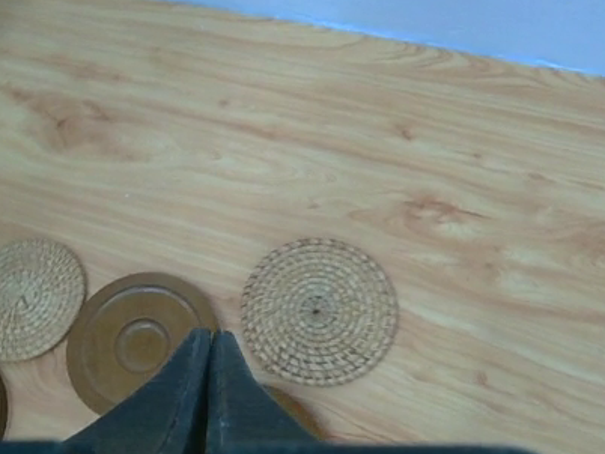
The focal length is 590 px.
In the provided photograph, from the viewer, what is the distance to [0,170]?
47.7 cm

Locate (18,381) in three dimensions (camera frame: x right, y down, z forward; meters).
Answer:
(-0.205, 0.111, 0.396)

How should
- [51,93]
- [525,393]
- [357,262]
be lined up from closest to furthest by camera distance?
1. [525,393]
2. [357,262]
3. [51,93]

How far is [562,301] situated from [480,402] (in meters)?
0.090

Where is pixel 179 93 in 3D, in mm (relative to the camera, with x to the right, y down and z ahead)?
(-106, -114, 503)

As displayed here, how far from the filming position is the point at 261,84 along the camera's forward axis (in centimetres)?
50.2

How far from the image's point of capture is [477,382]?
386 millimetres

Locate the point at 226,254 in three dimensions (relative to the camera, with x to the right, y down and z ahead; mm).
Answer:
(-57, 21, 433)

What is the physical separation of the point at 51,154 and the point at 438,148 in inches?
12.44

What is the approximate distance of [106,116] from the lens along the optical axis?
496 millimetres

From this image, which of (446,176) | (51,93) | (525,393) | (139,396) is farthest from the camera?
(51,93)

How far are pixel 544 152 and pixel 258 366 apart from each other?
10.42 inches

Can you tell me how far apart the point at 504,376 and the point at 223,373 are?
0.323m

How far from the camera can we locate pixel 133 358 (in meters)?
0.391

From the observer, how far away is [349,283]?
415 mm

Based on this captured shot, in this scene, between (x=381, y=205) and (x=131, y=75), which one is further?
(x=131, y=75)

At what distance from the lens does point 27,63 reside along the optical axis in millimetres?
529

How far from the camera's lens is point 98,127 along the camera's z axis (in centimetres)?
49.2

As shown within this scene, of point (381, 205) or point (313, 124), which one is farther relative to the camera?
point (313, 124)

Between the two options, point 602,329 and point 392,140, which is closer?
point 602,329

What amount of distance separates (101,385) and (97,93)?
0.860ft

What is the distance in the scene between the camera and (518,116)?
47.5 centimetres

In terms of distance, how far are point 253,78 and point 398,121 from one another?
127 mm
